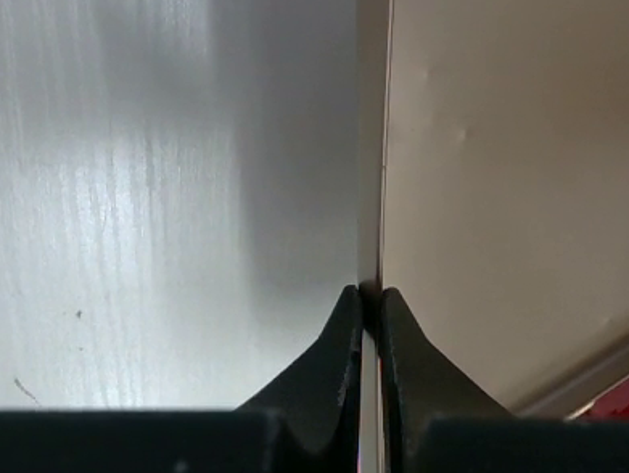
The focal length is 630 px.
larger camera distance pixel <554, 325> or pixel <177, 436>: pixel <554, 325>
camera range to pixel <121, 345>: 8.1 in
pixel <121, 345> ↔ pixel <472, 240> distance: 4.5 in
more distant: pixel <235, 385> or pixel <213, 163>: pixel <235, 385>
